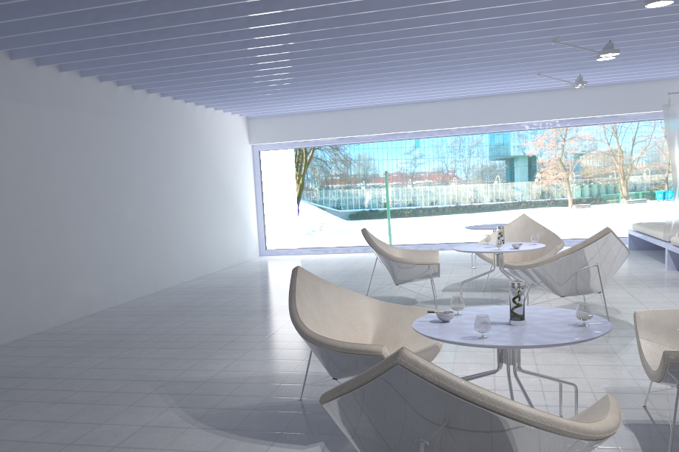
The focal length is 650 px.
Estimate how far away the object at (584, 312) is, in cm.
271.9
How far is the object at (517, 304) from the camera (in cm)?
281.5
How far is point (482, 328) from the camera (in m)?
2.577
